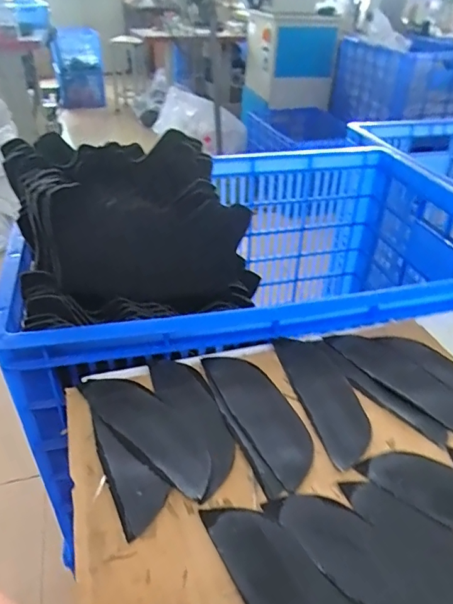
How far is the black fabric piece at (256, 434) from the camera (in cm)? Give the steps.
Edges: (221, 357), (294, 491)
True span ≈ 12.7 cm
Apparent span = sqrt((294 - 221)^2 + (491 - 357)^2) = 153 px
Focal length ≈ 460 px
Depth = focal length * true span / apparent span = 460 * 12.7 / 153 = 38.2 cm
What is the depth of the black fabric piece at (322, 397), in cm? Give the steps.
Edges: (290, 339), (356, 463)
True span ≈ 12.2 cm
Apparent span = sqrt((356 - 290)^2 + (463 - 339)^2) = 140 px
Depth = focal length * true span / apparent span = 460 * 12.2 / 140 = 40.1 cm
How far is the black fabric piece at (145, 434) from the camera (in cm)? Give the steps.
Edges: (87, 382), (206, 490)
True span ≈ 12.8 cm
Apparent span = sqrt((206 - 87)^2 + (490 - 382)^2) = 161 px
Depth = focal length * true span / apparent span = 460 * 12.8 / 161 = 36.6 cm
